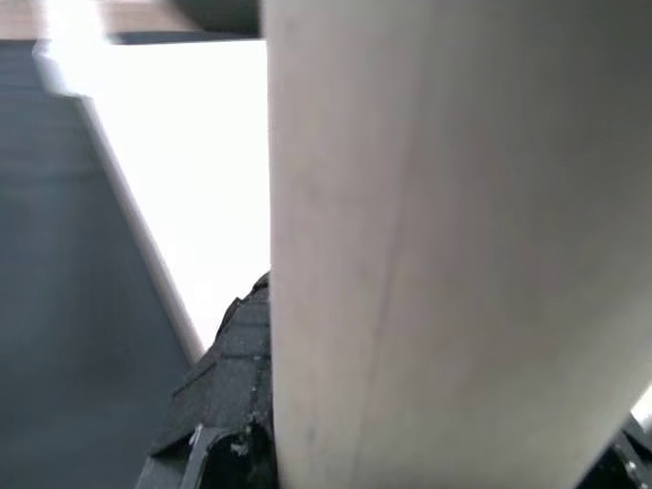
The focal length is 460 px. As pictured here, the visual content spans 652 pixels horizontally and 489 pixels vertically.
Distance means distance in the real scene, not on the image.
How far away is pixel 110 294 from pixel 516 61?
22.5cm

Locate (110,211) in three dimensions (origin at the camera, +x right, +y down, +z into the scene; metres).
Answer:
(-0.132, -0.020, 0.283)

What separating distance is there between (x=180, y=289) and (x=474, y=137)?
0.20 m

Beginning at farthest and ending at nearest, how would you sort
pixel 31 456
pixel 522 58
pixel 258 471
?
1. pixel 31 456
2. pixel 258 471
3. pixel 522 58

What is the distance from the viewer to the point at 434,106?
0.04m

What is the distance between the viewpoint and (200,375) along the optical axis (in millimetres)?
69

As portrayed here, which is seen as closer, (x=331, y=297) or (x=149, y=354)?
(x=331, y=297)

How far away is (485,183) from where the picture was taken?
4.3cm

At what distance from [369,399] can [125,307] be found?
0.19m

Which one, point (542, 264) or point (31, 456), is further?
point (31, 456)

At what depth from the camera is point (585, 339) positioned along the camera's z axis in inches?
1.88

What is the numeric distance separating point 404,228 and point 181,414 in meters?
0.04

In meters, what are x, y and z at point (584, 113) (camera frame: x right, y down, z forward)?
(0.024, -0.012, 0.041)

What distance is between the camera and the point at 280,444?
61 millimetres

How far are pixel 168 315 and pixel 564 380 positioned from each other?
0.642 feet

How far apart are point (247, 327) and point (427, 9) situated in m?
0.06

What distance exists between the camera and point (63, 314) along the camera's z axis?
0.698 ft

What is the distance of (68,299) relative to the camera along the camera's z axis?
221 millimetres

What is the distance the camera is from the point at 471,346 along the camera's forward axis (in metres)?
0.05

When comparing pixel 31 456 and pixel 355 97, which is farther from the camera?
pixel 31 456

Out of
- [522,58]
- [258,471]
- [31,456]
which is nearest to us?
[522,58]

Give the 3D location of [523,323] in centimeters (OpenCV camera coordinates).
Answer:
(2.1, 0.8, 4.7)

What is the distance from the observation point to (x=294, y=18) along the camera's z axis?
0.145ft
